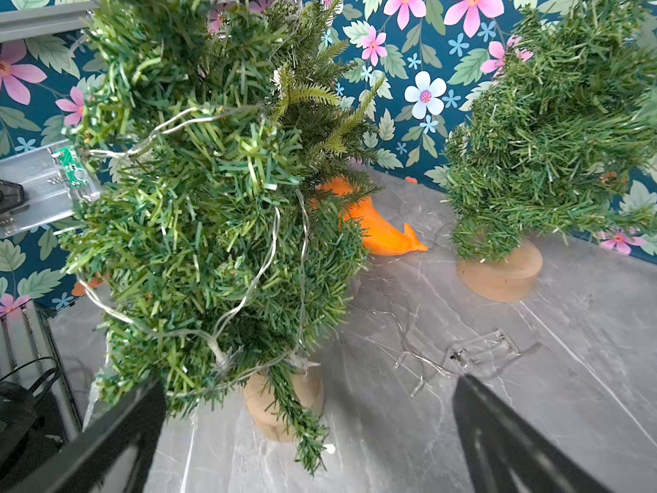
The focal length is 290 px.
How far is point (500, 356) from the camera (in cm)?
38.3
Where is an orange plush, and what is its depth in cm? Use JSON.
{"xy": [385, 241], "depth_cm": 50.7}
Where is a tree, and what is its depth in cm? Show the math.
Position in the image: (225, 252)
Opposite edges: (197, 404), (242, 5)
Apparent span = √((242 - 197)² + (404 - 5)²) = 402 px
Actual span ≈ 19.1 cm
Depth = focal length × actual span / apparent span = 290 × 19.1 / 402 = 13.8 cm
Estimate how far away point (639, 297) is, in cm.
42.4
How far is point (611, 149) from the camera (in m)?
0.251
